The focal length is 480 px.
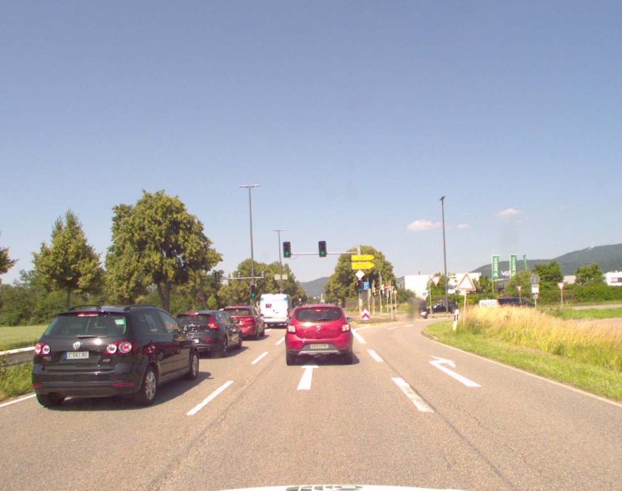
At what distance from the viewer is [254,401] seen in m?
7.39

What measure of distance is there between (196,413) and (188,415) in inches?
4.7

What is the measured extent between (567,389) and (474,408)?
2.37 metres

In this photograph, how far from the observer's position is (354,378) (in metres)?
9.62

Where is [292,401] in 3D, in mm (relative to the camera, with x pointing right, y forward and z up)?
(-301, 7284, -2426)

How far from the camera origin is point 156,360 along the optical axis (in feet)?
25.1

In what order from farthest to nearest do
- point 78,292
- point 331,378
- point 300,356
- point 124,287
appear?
point 124,287 > point 78,292 > point 300,356 > point 331,378

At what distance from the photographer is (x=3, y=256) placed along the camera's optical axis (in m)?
28.3

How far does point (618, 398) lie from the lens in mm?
6908

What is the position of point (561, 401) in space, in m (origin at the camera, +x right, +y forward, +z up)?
(3.74, 6.88, -2.30)

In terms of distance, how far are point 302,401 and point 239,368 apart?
4539mm

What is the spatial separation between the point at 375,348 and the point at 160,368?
9490mm

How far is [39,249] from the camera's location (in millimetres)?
37901

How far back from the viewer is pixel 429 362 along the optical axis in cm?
1178

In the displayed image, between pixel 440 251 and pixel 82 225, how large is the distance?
30512 millimetres

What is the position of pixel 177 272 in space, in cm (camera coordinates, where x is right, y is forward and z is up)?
(-1811, 6505, -375)

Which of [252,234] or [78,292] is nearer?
[78,292]

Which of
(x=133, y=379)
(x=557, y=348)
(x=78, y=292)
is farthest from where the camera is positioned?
(x=78, y=292)

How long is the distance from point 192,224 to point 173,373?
56865 mm

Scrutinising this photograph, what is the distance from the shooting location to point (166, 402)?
24.4ft

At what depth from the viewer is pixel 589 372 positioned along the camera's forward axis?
30.7 feet

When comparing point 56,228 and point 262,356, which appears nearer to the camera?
point 262,356

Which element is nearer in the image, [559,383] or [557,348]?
[559,383]
